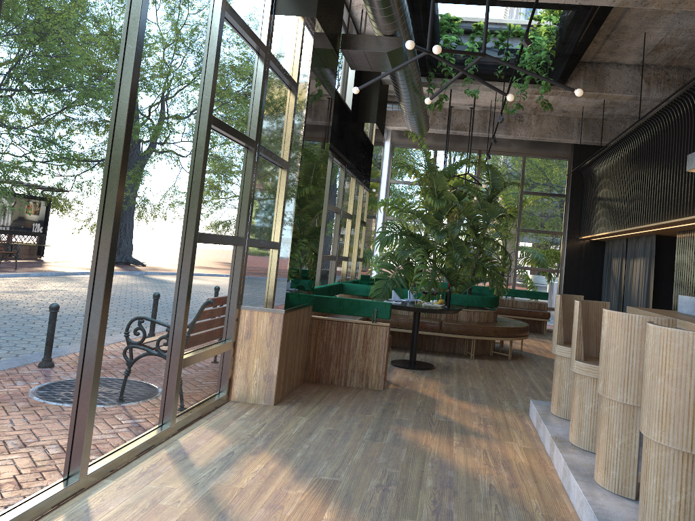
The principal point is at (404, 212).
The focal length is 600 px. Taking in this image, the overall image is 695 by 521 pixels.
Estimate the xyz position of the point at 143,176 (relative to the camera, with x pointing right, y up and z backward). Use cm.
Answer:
(-149, 20, -343)

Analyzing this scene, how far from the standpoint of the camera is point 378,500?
3.22 m

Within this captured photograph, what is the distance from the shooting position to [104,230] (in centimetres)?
306

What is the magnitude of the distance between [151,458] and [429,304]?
4.12 m

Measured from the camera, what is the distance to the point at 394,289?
346 inches

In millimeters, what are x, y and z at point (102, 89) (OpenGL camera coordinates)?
(-1493, 608, -2974)

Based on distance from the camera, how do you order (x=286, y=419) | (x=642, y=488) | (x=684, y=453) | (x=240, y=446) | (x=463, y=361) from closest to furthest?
(x=684, y=453) < (x=642, y=488) < (x=240, y=446) < (x=286, y=419) < (x=463, y=361)

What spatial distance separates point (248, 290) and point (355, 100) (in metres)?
4.52

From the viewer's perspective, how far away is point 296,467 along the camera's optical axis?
3.60m

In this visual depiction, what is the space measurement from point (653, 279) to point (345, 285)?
4.85 m

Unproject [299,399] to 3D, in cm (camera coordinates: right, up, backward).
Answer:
(-90, -162, -519)

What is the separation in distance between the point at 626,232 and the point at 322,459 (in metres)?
7.19

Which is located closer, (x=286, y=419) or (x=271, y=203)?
(x=286, y=419)

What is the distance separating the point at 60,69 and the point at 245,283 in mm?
2672

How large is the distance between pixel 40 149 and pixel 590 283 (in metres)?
11.5

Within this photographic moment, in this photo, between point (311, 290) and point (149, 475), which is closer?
point (149, 475)

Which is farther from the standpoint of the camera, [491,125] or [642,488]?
[491,125]

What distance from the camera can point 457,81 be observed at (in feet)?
29.8

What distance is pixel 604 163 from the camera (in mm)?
11064

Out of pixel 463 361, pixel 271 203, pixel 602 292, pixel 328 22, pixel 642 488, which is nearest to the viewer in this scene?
pixel 642 488

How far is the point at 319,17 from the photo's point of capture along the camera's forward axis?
5272 mm

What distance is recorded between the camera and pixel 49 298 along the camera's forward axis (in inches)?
107

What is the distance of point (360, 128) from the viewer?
9145mm
